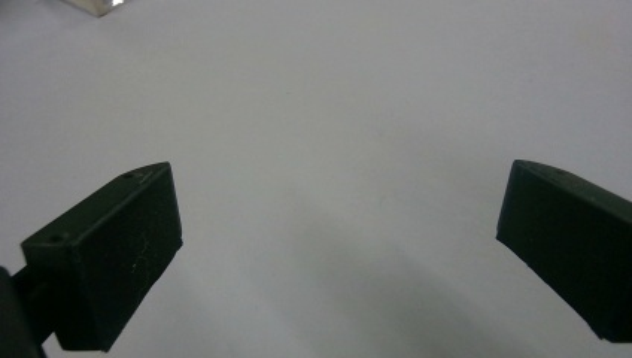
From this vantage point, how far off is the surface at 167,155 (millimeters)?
Depth: 199 mm.
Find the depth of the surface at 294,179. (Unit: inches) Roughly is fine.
Depth: 7 in.
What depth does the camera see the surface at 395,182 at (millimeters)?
Roughly 163 mm.
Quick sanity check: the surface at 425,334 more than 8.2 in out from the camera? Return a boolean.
False
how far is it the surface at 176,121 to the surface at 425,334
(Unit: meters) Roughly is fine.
Straight line: 0.19 m.
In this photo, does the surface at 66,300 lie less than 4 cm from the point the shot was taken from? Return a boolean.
False
